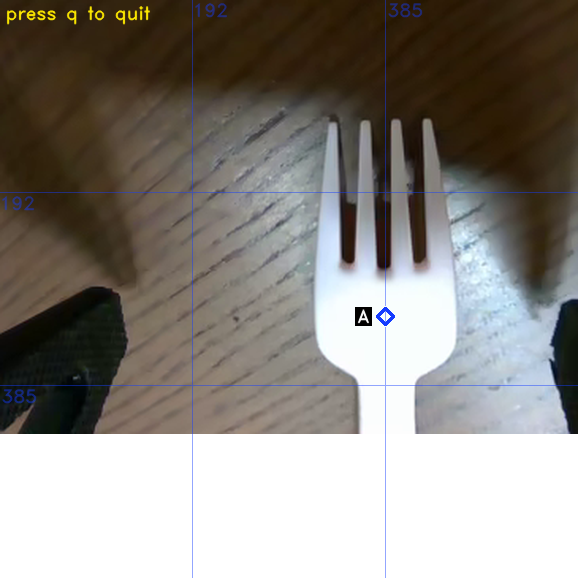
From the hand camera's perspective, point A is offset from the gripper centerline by 0.7 cm up.
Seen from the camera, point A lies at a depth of 8.9 cm.
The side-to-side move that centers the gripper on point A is 0.9 cm right.
